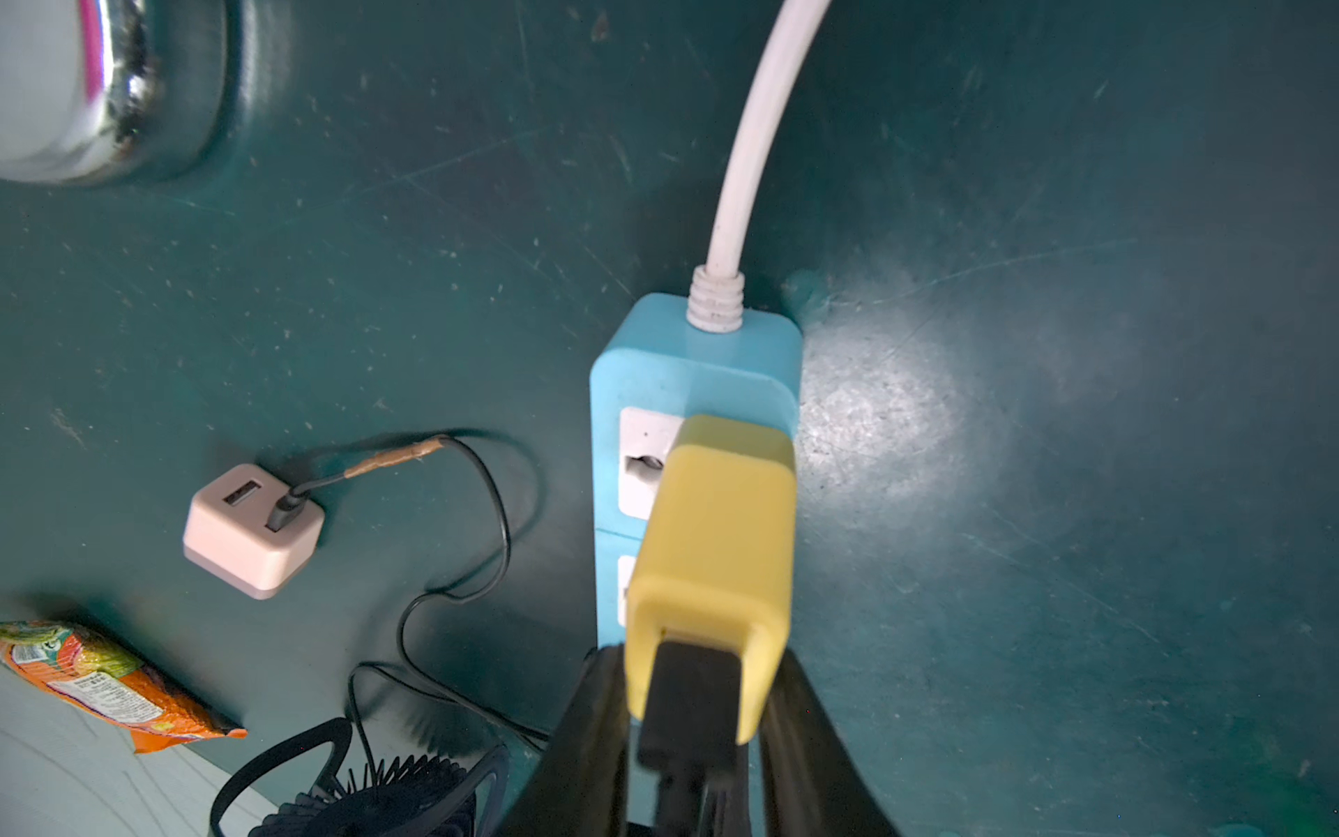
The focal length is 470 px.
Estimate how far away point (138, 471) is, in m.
0.235
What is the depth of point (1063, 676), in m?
0.170
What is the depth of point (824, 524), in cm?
15.9
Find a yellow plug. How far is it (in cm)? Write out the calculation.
Location: (708, 588)
Opposite edges: (638, 557), (791, 594)
Size in the image = √((791 − 638)² + (594 − 557)²) = 157 px
Actual size ≈ 2.6 cm
Distance = focal length × actual size / size in the image = 470 × 2.6 / 157 = 7.8 cm
